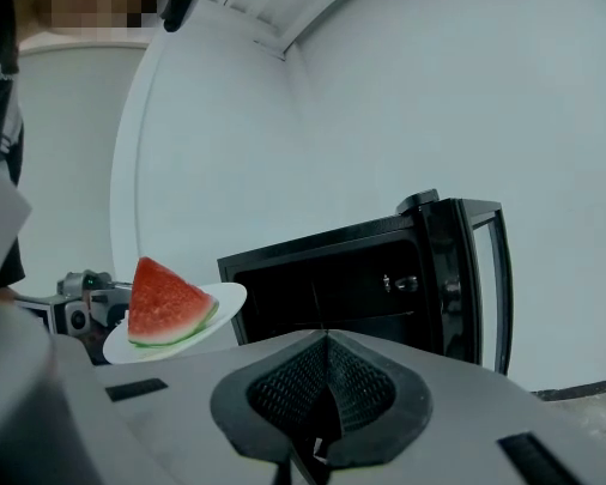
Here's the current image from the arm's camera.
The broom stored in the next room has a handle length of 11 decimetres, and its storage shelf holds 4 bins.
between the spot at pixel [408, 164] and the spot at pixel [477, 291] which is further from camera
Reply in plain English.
The spot at pixel [408, 164] is more distant.
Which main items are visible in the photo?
A watermelon slice, a plate, a black microwave-like appliance and a gripper.
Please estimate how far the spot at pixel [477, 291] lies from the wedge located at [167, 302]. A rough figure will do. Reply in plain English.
I get 272 millimeters.
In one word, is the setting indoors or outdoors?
Indoors
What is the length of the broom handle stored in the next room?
The broom handle is 11 decimetres long.
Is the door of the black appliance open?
Yes, the door of the black appliance is open.
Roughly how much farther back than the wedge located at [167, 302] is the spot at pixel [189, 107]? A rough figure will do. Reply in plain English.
582 millimeters.
